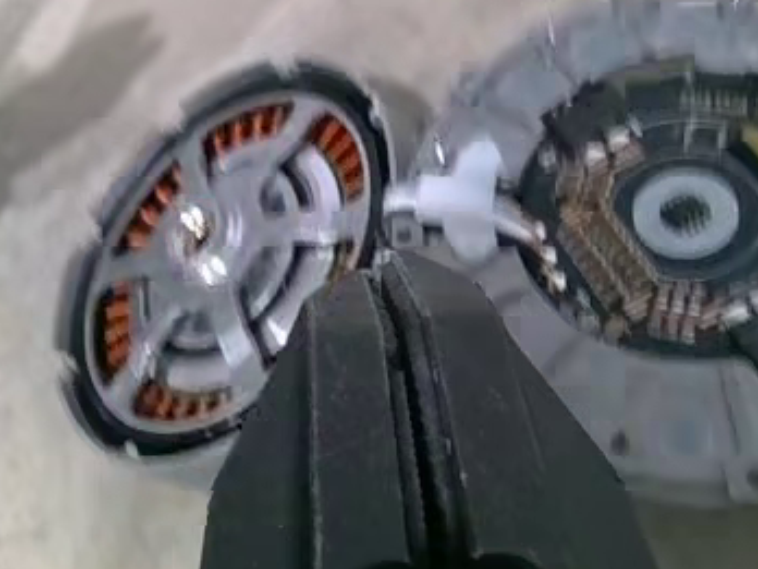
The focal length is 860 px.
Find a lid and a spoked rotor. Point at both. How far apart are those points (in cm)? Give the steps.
Lid: pixel (693, 212), depth ≈ 11.6 cm
Spoked rotor: pixel (214, 256), depth ≈ 18.3 cm
Difference across the image ≈ 7.2 cm
Depth difference = 18.3 - 11.6 = 6.7 cm
Distance = sqrt(difference across the image^2 + depth difference^2) = sqrt(7.2^2 + 6.7^2) = 9.8 cm
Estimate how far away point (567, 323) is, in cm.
11.5
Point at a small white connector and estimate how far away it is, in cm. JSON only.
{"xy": [454, 201], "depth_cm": 12.9}
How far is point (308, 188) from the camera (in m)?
0.178
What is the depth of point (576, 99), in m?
0.130
